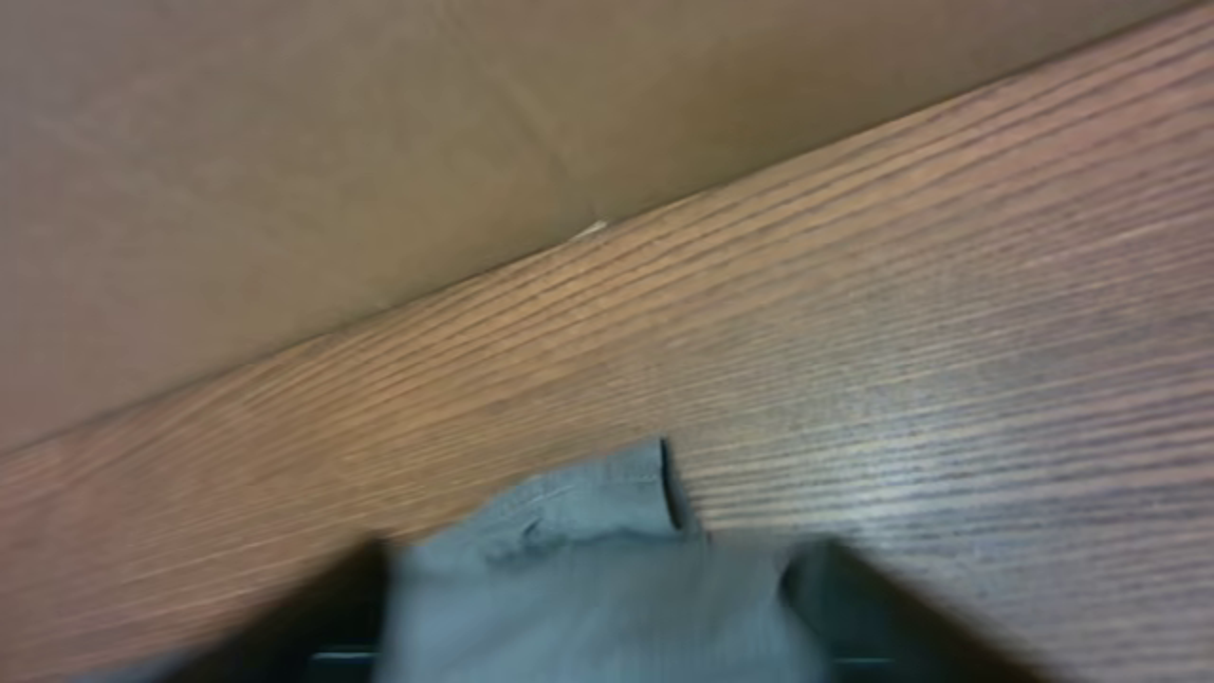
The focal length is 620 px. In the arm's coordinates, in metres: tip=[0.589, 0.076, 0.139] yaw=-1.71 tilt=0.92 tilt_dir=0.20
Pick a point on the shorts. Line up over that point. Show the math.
Shorts: pixel (590, 551)
Spot straight below the gripper: (766, 593)
Gap right in the image ≈ -0.069 m
Gap up in the image ≈ 0.017 m
Image right, in the arm's axes = (cos(yaw), sin(yaw)) = (cos(-1.71), sin(-1.71)) = (-0.139, -0.990)
Image up, in the arm's axes = (-sin(yaw), cos(yaw)) = (0.990, -0.139)
Move = gap right * image right + gap up * image up = -0.069 * (-0.139, -0.990) + 0.017 * (0.990, -0.139) = (0.026, 0.066) m
New position = tip + move = (0.589, 0.076) + (0.026, 0.066) = (0.615, 0.142) m
Distance to move = sqrt(0.026^2 + 0.066^2) = 0.071 m
Lined up before the move (within 0.02 m)? 0.071 >= 0.02, so no
